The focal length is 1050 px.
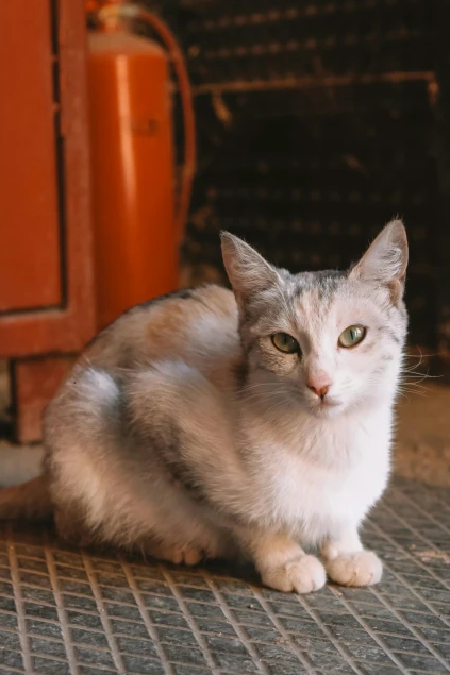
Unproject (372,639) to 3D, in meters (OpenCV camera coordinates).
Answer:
(0.21, 0.43, 1.47)

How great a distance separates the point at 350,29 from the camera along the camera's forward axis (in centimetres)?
314

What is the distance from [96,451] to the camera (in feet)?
5.70

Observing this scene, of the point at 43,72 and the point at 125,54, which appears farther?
the point at 125,54

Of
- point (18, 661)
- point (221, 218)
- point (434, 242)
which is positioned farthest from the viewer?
point (221, 218)

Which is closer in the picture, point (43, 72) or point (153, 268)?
point (43, 72)

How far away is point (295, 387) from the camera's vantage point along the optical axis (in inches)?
59.5

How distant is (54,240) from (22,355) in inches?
11.3

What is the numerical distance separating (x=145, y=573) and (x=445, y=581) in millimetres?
493

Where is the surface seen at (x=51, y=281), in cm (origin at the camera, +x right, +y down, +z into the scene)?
(-42, -14, 252)

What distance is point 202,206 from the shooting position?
3.70 meters

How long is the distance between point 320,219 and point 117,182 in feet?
2.19

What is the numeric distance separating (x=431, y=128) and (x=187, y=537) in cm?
172

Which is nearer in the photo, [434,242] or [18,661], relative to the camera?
[18,661]

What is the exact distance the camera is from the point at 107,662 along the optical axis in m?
1.40

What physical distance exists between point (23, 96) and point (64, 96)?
11cm

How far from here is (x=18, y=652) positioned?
56.2 inches

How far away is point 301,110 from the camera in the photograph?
3.31 m

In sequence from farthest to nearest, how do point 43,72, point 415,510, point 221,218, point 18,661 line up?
point 221,218, point 43,72, point 415,510, point 18,661

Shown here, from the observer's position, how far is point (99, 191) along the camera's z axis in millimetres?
3105

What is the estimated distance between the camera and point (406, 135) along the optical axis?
3086 millimetres

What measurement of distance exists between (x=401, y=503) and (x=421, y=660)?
0.71 m

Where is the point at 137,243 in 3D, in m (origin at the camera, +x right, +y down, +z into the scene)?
(-0.26, -0.28, 3.14)
